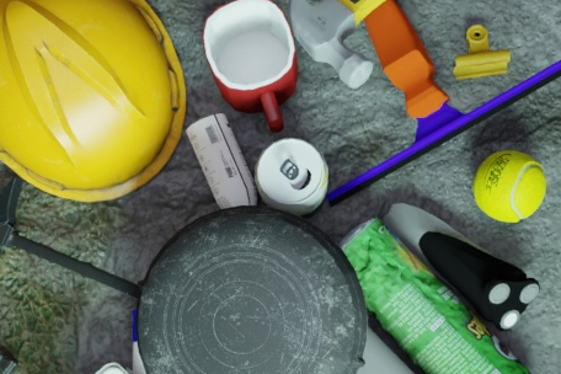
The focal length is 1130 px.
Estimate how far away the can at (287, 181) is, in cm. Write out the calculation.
Opposite edges: (293, 138), (293, 214)
Real span across the view ≈ 6.9 cm
Span in pixels = 214 - 138 = 76 px
Depth = focal length · real span / span in pixels = 1130 · 6.9 / 76 = 102.6 cm
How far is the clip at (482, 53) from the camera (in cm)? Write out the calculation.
Opposite edges: (454, 58), (510, 58)
Real span across the view ≈ 5.3 cm
Span in pixels = 510 - 454 = 56 px
Depth = focal length · real span / span in pixels = 1130 · 5.3 / 56 = 106.9 cm
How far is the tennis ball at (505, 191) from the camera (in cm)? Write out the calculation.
Opposite edges: (472, 186), (546, 186)
Real span across the view ≈ 6.9 cm
Span in pixels = 546 - 472 = 74 px
Depth = focal length · real span / span in pixels = 1130 · 6.9 / 74 = 105.4 cm
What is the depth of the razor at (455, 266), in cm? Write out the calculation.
Opposite edges: (386, 212), (525, 310)
Real span across the view ≈ 15.8 cm
Span in pixels = √((525 - 386)² + (310 - 212)²) = 170 px
Depth = focal length · real span / span in pixels = 1130 · 15.8 / 170 = 105.0 cm
